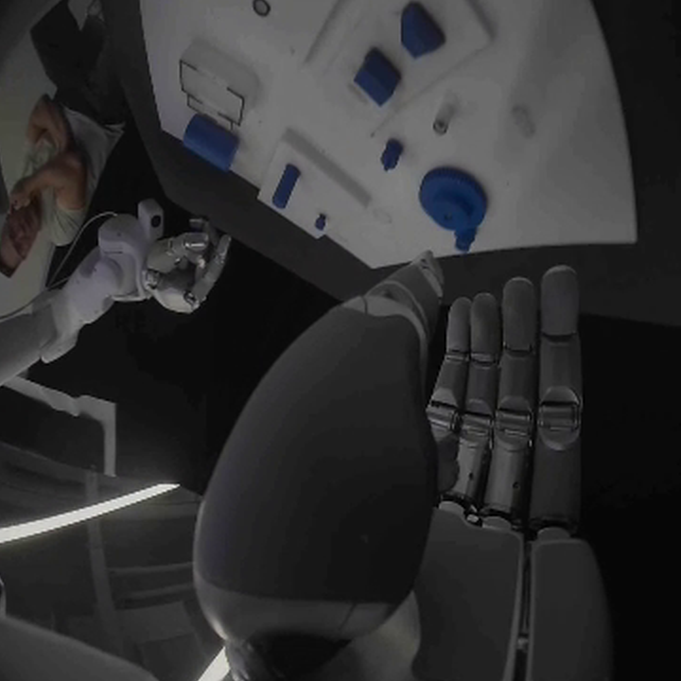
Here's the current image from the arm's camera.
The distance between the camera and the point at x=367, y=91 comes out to 12.5 cm.
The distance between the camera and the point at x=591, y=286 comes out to 17.5 cm.
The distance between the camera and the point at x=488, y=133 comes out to 13.0 cm.
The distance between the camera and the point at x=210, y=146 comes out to 24.0 cm.
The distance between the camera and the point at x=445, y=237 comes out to 25.6 cm.
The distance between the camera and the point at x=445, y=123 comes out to 13.1 cm.
